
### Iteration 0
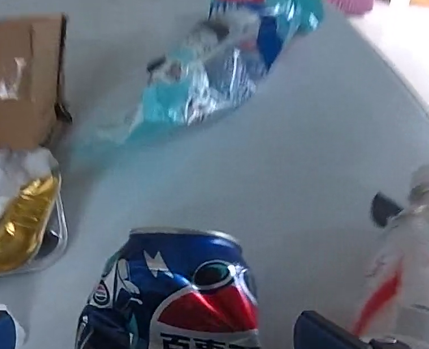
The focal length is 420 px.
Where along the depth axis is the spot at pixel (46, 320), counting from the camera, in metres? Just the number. 0.185
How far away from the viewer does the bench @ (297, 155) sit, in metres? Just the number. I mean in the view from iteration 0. 0.266
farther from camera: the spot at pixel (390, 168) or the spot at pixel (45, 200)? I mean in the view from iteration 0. spot at pixel (390, 168)

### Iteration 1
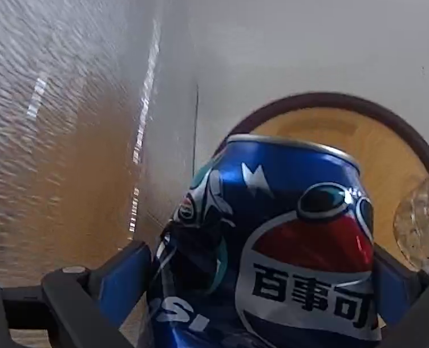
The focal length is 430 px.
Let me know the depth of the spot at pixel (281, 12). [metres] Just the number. 0.759
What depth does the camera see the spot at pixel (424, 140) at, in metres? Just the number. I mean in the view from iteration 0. 0.283
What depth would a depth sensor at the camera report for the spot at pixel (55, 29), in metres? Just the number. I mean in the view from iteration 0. 0.233
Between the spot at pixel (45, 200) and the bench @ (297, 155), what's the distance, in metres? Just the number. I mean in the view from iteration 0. 0.155
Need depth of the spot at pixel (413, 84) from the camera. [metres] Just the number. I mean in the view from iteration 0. 1.672
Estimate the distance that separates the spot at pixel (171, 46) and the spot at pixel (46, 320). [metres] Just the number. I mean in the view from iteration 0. 0.249
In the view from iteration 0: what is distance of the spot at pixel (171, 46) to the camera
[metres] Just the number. 0.350
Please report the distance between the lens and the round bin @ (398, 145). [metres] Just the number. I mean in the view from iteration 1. 0.402
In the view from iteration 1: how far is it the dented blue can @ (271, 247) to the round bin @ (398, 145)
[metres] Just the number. 0.336
